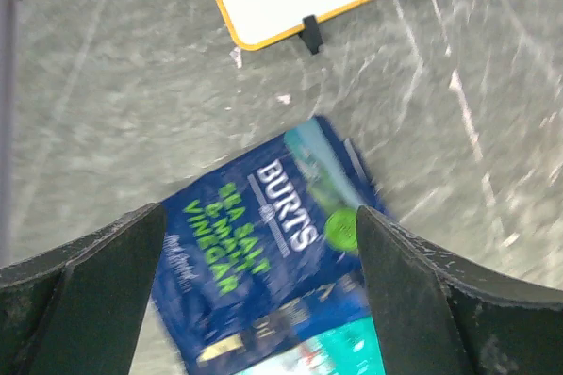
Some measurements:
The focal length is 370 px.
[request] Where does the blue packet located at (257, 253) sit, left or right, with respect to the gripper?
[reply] left
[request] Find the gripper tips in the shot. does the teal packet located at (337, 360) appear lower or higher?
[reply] lower
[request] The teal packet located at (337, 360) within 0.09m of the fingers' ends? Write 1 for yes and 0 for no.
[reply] 0
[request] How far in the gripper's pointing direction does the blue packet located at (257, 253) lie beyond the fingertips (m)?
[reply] 0.049
